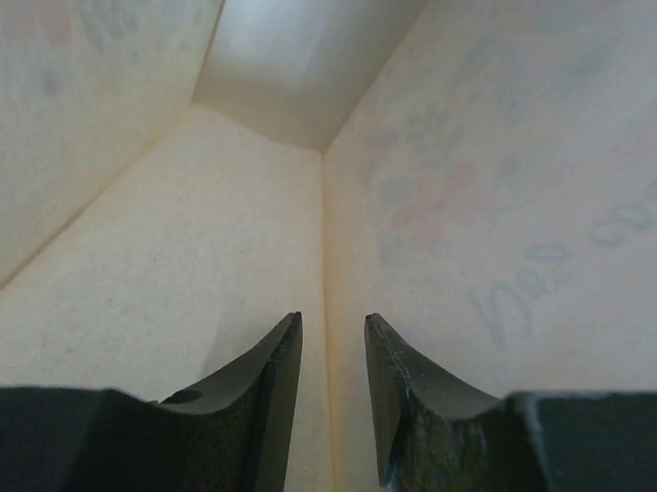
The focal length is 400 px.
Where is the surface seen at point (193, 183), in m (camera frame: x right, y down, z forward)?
(-0.068, -0.033, 0.197)

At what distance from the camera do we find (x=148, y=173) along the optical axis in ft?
0.612

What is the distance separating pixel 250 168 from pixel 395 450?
0.612ft

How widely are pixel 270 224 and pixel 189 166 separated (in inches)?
1.98

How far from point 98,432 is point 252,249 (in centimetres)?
16.2

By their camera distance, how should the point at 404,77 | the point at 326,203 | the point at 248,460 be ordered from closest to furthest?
the point at 248,460 → the point at 404,77 → the point at 326,203

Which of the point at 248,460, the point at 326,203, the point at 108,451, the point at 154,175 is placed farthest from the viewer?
the point at 326,203

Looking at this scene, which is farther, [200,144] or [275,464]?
[200,144]

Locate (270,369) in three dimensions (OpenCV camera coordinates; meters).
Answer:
(-0.013, 0.025, 0.085)

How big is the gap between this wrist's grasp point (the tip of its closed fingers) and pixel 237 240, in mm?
64

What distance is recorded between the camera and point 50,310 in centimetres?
13.2

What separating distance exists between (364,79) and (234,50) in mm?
77

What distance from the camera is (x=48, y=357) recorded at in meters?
0.123

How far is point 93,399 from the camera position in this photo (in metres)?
0.033

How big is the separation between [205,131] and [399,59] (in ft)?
0.379

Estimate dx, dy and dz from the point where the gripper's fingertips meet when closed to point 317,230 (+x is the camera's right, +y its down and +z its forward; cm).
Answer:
(-0.7, -3.0, 7.5)

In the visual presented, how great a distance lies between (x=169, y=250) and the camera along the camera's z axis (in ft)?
0.552

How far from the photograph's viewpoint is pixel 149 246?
16.4 cm

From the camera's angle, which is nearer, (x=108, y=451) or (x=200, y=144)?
(x=108, y=451)

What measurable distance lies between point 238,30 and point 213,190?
9.6cm

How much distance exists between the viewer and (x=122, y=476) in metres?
0.033

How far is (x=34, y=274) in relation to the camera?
0.136 m

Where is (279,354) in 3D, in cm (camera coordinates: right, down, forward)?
(-1.3, 2.5, 9.7)

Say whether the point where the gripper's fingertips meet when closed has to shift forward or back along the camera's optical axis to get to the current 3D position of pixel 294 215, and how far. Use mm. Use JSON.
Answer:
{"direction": "forward", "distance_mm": 72}

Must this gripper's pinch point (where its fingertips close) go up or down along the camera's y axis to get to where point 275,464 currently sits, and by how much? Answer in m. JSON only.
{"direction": "down", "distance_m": 0.030}

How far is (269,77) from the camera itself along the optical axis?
23.9 cm
